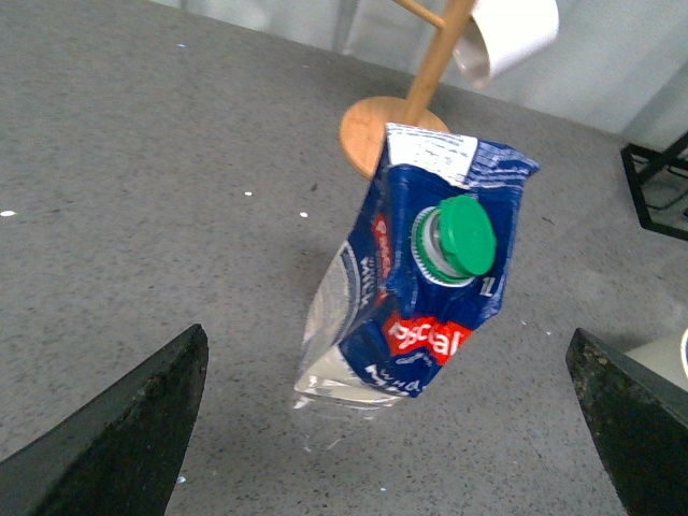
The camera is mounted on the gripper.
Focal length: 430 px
From this vantage point, how far off is the point at x=228, y=86? Roughly is fine. Tell me briefly. -> About 0.45 m.
Estimate how far from the lens the point at x=440, y=142 is. Roughly is fine. Tell me briefly. -> 0.17 m from the camera.
For this image, determine the depth of the point at x=127, y=58. Roughly is fine. Answer in a sentence. -> Its depth is about 0.44 m.
Does the gap between the lens and the point at x=581, y=147 exceed 0.9 m? -> no
